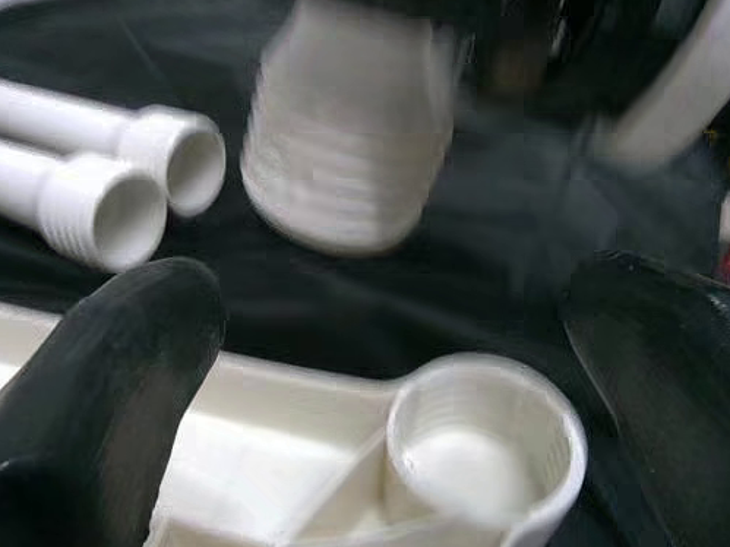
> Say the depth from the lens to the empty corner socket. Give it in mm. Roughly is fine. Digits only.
185
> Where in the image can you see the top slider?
Top slider not visible.
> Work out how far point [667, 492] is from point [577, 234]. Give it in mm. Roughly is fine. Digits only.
211
